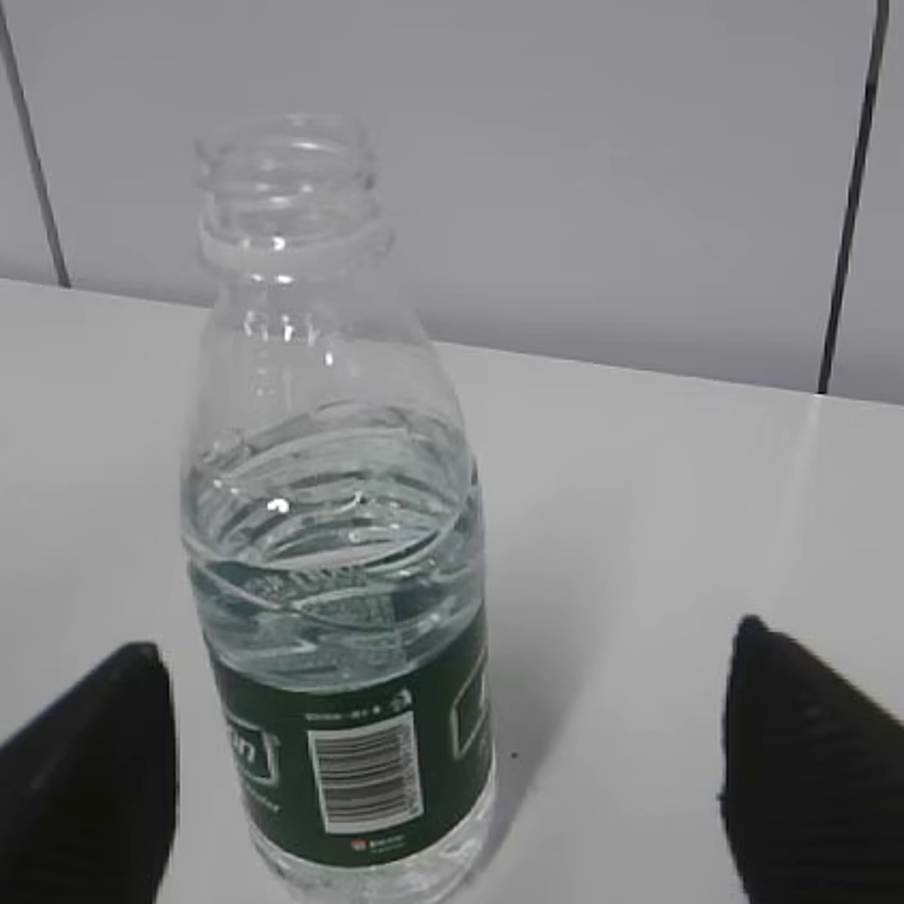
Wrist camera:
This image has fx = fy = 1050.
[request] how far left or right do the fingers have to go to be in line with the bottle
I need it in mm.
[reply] left: 19
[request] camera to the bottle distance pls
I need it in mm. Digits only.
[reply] 196
